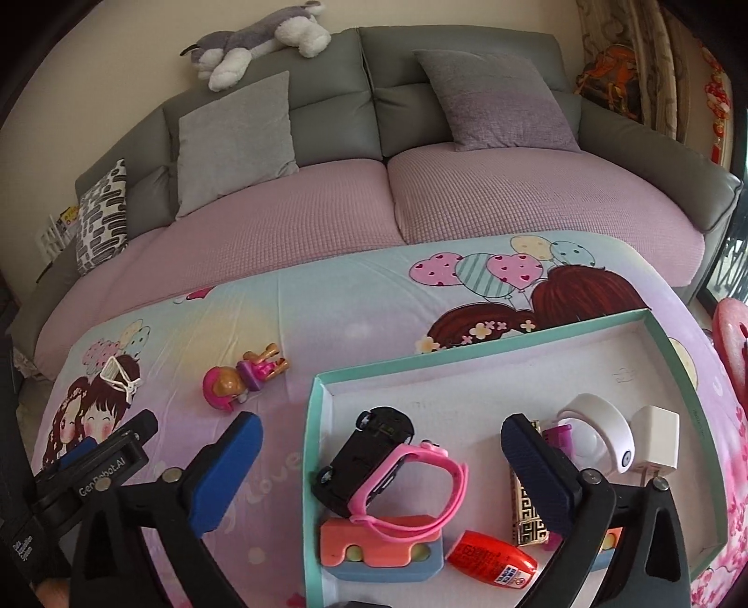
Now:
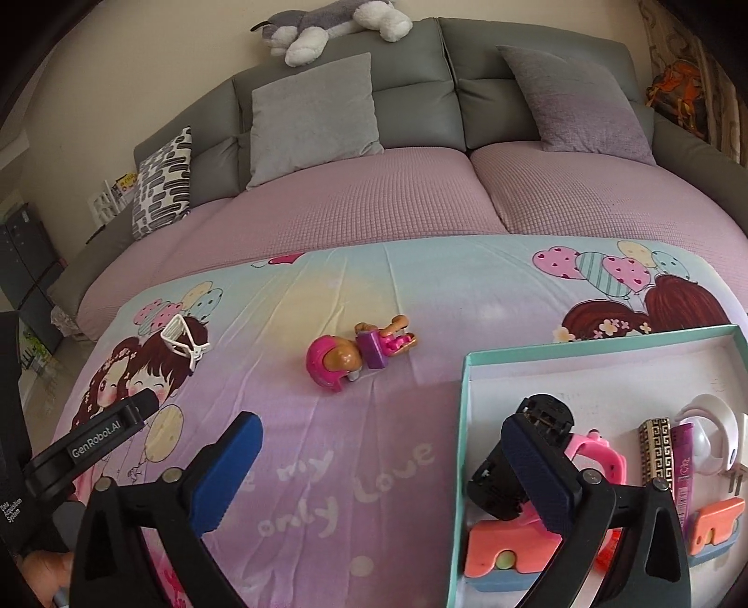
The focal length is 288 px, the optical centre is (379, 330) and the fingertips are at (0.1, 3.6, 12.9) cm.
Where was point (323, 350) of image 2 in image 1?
[211, 379]
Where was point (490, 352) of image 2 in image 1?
[341, 370]
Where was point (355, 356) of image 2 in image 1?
[236, 382]
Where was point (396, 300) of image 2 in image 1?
[278, 327]
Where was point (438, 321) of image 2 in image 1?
[310, 344]
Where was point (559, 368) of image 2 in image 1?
[418, 378]
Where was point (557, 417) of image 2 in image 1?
[395, 428]
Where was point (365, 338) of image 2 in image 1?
[242, 366]
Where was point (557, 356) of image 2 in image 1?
[414, 367]
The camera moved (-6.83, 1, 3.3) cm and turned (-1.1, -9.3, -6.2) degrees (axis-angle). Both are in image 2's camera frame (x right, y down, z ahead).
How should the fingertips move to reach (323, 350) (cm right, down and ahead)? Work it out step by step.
Match in image 1: (211, 379)
Lens distortion: too large to triangulate
Depth by eye ≈ 19.5 cm
Right of the camera = (x − centre x) × depth ÷ focal length = (323 − 379) × 19.5 ÷ 288 = -3.8 cm
Down from the camera = (y − centre y) × depth ÷ focal length = (350 − 330) × 19.5 ÷ 288 = 1.4 cm
Offset = (right, down, depth) − fingertips = (-3.8, 1.4, 19.5) − (0.1, 3.6, 12.9) = (-3.9, -2.2, 6.6) cm
Between the fingers? no
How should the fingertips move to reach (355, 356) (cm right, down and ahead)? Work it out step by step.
Match in image 1: (236, 382)
Lens distortion: too large to triangulate
Depth by eye ≈ 19.4 cm
Right of the camera = (x − centre x) × depth ÷ focal length = (355 − 379) × 19.4 ÷ 288 = -1.6 cm
Down from the camera = (y − centre y) × depth ÷ focal length = (356 − 330) × 19.4 ÷ 288 = 1.8 cm
Offset = (right, down, depth) − fingertips = (-1.6, 1.8, 19.4) − (0.1, 3.6, 12.9) = (-1.7, -1.8, 6.5) cm
Between the fingers? no
